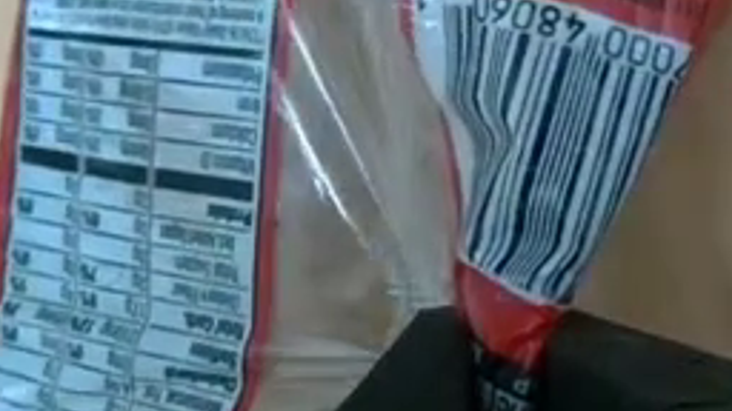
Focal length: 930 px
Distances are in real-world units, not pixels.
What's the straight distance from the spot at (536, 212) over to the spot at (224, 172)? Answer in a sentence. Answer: The straight-line distance between the spot at (536, 212) and the spot at (224, 172) is 4.5 centimetres.
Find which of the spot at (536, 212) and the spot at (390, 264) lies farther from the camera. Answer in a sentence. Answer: Seen from the camera, of the spot at (536, 212) and the spot at (390, 264) the further one is the spot at (390, 264).
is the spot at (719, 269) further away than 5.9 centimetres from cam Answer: Yes
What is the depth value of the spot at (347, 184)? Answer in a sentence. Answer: The distance between the lens and the spot at (347, 184) is 11.3 centimetres.
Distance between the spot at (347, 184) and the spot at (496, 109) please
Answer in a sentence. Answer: The distance of the spot at (347, 184) from the spot at (496, 109) is about 2.7 centimetres.
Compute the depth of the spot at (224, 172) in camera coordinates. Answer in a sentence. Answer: The range from the camera to the spot at (224, 172) is 11.9 centimetres.
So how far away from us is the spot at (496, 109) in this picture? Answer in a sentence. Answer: The spot at (496, 109) lies at roughly 9.2 centimetres from the camera.
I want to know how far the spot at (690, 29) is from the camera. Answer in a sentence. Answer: The spot at (690, 29) appears at a camera distance of 8.6 centimetres.
